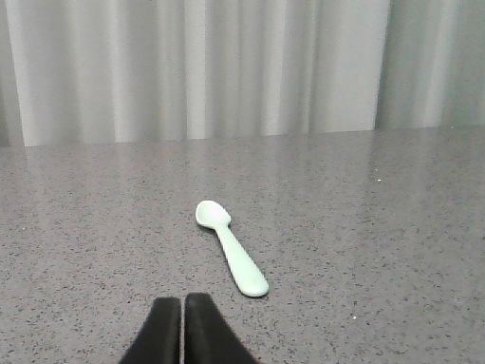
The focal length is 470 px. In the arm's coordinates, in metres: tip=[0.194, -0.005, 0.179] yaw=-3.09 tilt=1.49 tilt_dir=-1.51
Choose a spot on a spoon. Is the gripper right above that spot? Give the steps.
Spoon: pixel (232, 249)
Spot straight below the gripper: below the image
Gap right in the image ≈ 0.044 m
Gap up in the image ≈ 0.239 m
Image right, in the arm's axes = (cos(yaw), sin(yaw)) = (cos(-3.09), sin(-3.09)) = (-0.999, -0.052)
Image up, in the arm's axes = (-sin(yaw), cos(yaw)) = (0.052, -0.999)
Move = gap right × image right + gap up × image up = 0.044 × (-0.999, -0.052) + 0.239 × (0.052, -0.999) = (-0.032, -0.241) m
Goal = tip + move = (0.194, -0.005) + (-0.032, -0.241) = (0.162, -0.246) m
Length of the move = √((-0.032)² + (-0.241)²) = 0.243 m
Lined up (within 0.02 m)? 0.243 ≥ 0.02, so no
